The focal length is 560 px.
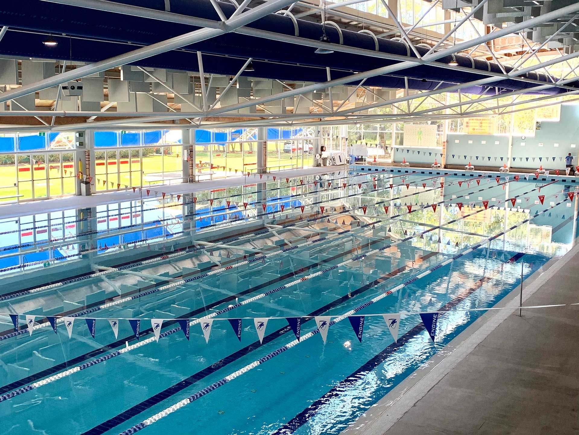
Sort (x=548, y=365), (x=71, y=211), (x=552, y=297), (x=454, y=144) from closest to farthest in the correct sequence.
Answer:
(x=548, y=365), (x=552, y=297), (x=71, y=211), (x=454, y=144)

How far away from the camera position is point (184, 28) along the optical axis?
7301 millimetres

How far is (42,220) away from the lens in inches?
629

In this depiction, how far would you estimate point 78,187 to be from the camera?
20.8 meters

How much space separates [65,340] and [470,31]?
19914 millimetres

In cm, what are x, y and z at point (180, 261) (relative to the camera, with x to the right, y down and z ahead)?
(-227, 91, 1173)

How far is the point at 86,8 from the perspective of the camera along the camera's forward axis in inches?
245

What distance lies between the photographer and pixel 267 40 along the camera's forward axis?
29.7 ft

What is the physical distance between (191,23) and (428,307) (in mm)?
5796

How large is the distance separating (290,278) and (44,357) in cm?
474

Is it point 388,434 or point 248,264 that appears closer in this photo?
point 388,434

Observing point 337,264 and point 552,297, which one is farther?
point 337,264

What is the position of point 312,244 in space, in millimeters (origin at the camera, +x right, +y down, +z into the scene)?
(552, 644, 13320)

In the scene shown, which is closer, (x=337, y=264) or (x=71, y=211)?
(x=337, y=264)

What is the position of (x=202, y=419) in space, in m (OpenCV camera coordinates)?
(-0.89, 2.06, 5.79)

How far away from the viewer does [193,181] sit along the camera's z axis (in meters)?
25.8

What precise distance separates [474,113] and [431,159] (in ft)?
36.8

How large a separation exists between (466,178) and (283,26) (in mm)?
23959

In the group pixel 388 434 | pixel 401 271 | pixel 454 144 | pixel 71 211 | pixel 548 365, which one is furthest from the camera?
pixel 454 144

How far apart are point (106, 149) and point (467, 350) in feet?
60.3

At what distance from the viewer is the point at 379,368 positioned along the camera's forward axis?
22.9 feet

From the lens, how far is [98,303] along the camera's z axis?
912cm

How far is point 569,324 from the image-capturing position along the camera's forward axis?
24.7 feet
